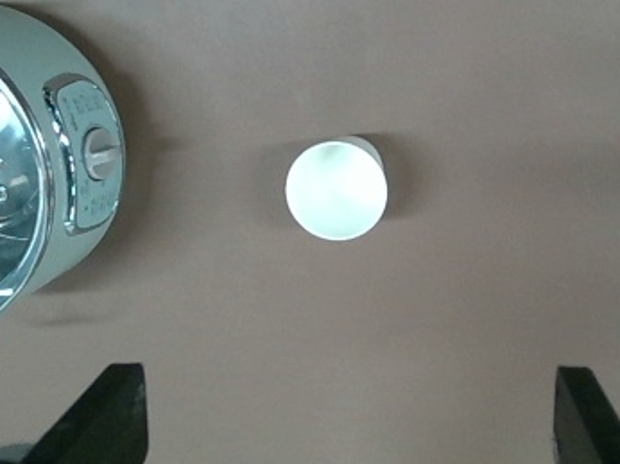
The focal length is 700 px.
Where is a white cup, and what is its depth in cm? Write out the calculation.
Position in the image: (335, 183)
Endpoints: (287, 188), (386, 188)
Span in the image = 386 − 287 = 99 px
True span ≈ 7.5 cm
Distance = focal length × true span ÷ span in the image = 700 × 7.5 ÷ 99 = 53.0 cm
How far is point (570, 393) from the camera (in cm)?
13.8
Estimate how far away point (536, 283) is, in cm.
61.6
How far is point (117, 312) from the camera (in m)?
0.646
